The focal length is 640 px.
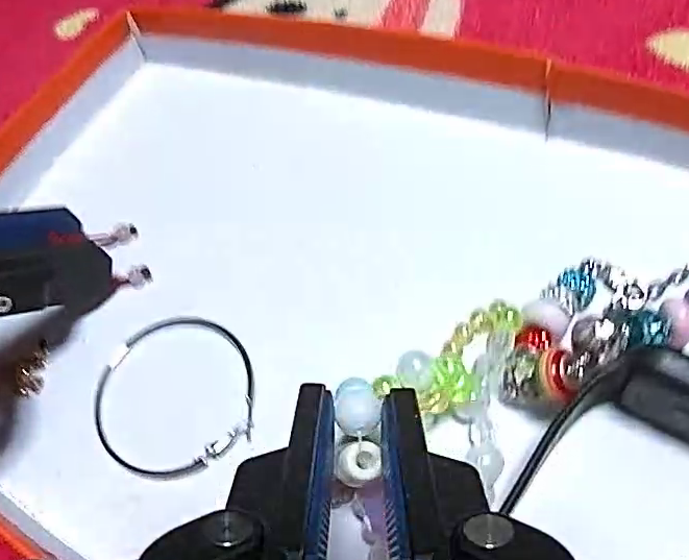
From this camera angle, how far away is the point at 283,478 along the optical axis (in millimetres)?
96

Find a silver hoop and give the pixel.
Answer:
(176, 395)

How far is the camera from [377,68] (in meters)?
0.219

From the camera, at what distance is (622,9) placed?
24.3 centimetres

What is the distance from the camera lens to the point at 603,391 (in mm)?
137

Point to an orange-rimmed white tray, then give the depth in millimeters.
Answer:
(348, 42), 218 millimeters

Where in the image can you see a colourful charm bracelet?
[619,322]

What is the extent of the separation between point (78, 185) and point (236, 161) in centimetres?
6.6

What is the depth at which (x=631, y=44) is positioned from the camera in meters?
0.228

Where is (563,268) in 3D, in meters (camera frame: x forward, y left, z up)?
(0.174, -0.062, 0.003)

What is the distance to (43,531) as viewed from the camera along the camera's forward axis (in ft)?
0.504

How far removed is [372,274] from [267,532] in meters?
0.109

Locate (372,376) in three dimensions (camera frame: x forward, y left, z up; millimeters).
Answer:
(166, -7, -25)

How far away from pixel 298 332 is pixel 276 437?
0.031 m

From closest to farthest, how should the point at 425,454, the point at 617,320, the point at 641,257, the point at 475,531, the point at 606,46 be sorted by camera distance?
the point at 475,531 → the point at 425,454 → the point at 617,320 → the point at 641,257 → the point at 606,46

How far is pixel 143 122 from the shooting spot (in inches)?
9.79

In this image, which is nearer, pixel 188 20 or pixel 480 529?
pixel 480 529

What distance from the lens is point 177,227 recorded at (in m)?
0.211

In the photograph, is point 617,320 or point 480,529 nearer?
point 480,529

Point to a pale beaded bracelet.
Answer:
[358,458]

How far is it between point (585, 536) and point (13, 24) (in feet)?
1.407
